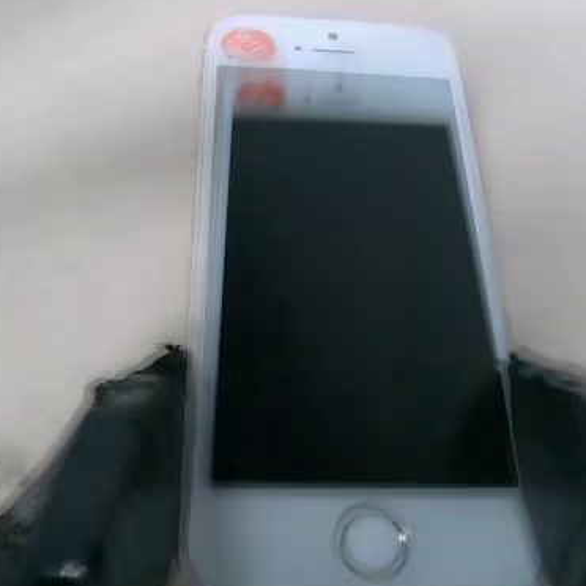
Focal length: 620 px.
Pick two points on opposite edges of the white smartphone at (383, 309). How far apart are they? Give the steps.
Real size ~ 5.5 cm
Opposite edges: (192, 309), (501, 309)
Apparent size = 501 - 192 = 309 px
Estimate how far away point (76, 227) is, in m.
0.127
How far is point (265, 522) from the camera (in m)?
0.090
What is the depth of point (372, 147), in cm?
12.8
